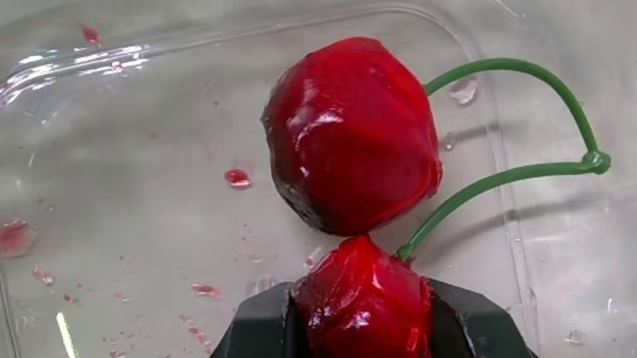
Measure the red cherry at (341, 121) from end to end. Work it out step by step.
Real size ≈ 3.0 cm
Edges: (310, 53), (388, 221)
Size in pixels = √((388 - 310)² + (221 - 53)²) = 185 px
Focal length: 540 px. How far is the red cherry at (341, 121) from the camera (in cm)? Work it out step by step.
Distance = focal length × real size / size in pixels = 540 × 3.0 / 185 = 8.8 cm
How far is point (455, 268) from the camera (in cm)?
11.1
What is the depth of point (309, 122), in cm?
8.3
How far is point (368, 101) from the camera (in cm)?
8.4
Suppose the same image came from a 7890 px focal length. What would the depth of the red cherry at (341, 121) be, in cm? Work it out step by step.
Distance = focal length × real size / size in pixels = 7890 × 3.0 / 185 = 127.9 cm
